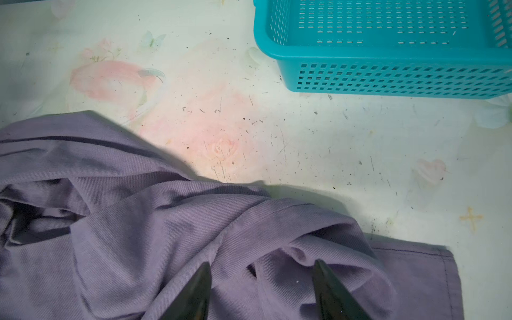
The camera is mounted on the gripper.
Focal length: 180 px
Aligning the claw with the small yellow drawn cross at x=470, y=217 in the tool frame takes 26.2cm right and 6.4cm down.
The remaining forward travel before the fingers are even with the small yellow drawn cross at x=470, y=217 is 10.7cm.
